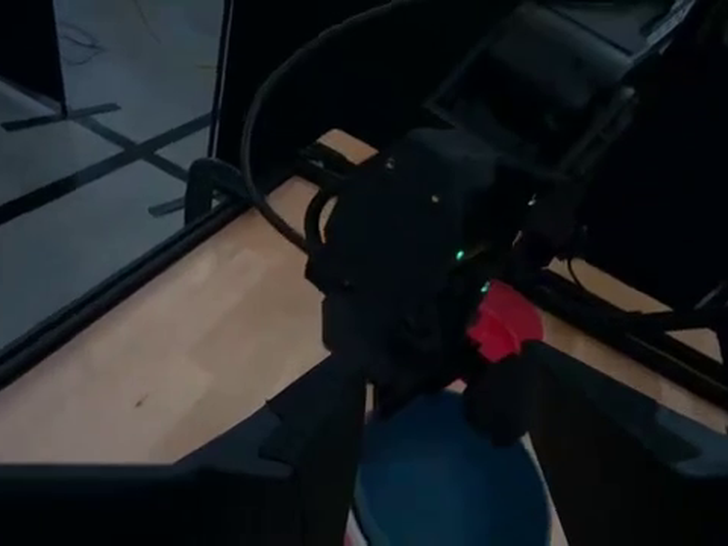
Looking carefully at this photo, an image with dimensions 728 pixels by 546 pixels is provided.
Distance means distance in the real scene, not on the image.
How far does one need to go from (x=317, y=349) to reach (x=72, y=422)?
0.230 m

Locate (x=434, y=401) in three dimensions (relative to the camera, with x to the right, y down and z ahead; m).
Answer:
(0.059, 0.107, 0.406)

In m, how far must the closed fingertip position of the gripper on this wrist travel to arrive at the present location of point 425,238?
0.111

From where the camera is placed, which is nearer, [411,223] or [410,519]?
[411,223]

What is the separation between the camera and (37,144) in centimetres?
189.2

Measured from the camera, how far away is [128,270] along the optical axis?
20.30 inches

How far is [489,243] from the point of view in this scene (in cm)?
24.1

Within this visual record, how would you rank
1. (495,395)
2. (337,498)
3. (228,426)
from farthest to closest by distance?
1. (228,426)
2. (495,395)
3. (337,498)

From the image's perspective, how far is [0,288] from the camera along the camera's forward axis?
1.406 meters

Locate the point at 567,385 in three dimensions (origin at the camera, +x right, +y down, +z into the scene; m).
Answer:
(0.034, 0.019, 0.079)

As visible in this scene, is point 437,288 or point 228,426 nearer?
point 437,288

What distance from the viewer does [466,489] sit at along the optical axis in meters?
0.396

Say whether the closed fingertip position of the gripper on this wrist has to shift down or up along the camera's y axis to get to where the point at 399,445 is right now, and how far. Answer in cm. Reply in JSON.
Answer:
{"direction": "down", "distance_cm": 11.9}

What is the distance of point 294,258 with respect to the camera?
0.631 metres

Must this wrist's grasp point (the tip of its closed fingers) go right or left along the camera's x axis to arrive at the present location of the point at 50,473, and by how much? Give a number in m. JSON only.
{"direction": "left", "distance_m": 0.039}

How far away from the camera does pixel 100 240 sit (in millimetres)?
1641

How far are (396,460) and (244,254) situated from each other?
32.8 cm

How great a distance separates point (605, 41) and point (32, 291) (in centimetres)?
159.4

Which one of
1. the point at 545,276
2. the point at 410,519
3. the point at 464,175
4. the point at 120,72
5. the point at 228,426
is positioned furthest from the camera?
the point at 120,72

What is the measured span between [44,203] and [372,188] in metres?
1.818

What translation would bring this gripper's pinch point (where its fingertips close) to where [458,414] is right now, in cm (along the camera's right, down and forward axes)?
(6.4, 10.1, 30.3)

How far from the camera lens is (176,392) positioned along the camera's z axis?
45.7 centimetres

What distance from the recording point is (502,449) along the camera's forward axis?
15.86 inches

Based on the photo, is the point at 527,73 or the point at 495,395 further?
the point at 495,395

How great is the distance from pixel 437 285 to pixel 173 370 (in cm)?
34.0

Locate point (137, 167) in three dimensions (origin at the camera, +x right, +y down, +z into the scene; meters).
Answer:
(-0.883, -0.412, 1.974)

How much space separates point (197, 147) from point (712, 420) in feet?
6.911
